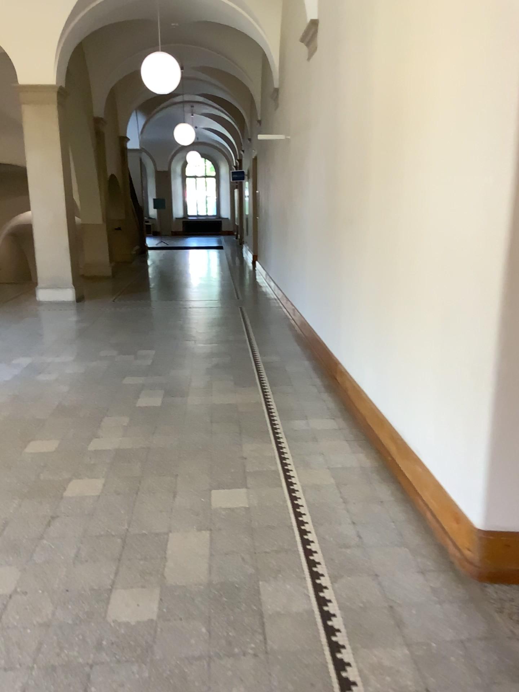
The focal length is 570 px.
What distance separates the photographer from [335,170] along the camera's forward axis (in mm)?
4883

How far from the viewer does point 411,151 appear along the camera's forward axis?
3053 millimetres

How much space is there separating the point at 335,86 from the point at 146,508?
375 centimetres

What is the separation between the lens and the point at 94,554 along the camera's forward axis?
257 centimetres

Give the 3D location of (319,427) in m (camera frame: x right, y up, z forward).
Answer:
(0.43, -0.63, 4.05)

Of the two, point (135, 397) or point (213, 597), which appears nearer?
point (213, 597)

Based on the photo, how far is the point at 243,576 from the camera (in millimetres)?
2420

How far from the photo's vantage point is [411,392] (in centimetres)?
312

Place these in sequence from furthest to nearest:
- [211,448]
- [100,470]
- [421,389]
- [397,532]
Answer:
[211,448] → [100,470] → [421,389] → [397,532]

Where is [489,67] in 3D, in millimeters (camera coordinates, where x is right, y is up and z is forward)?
(871, 1021, 2166)

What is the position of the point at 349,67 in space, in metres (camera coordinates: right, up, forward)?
(0.68, 2.04, 4.33)

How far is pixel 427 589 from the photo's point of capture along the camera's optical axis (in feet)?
7.66

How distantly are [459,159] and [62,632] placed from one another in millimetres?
2441

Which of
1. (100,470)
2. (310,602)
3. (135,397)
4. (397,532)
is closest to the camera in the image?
(310,602)

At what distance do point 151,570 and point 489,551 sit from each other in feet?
4.62

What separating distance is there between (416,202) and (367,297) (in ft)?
3.60

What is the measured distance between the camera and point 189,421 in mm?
4148

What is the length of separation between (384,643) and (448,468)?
878 mm

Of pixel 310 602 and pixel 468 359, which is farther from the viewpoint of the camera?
pixel 468 359

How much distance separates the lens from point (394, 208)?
335 centimetres

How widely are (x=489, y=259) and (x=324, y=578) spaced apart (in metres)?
1.46

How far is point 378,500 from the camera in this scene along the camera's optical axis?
3035 millimetres
